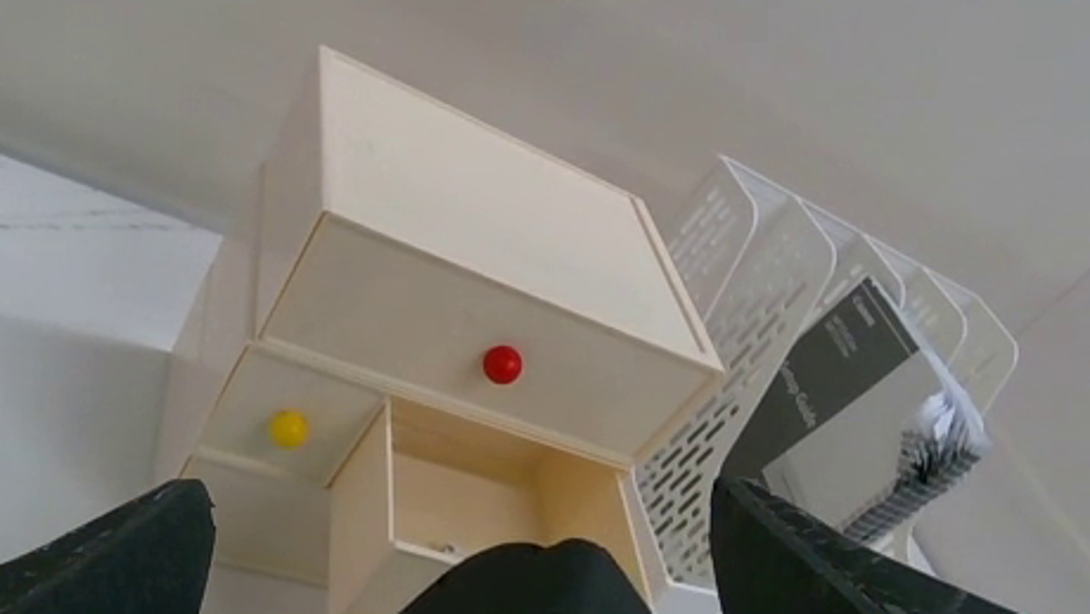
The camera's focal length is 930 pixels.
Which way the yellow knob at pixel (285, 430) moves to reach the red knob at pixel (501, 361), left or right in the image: right.
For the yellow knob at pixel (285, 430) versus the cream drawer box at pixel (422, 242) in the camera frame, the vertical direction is down.
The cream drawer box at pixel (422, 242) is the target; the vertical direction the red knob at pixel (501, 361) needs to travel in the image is up.
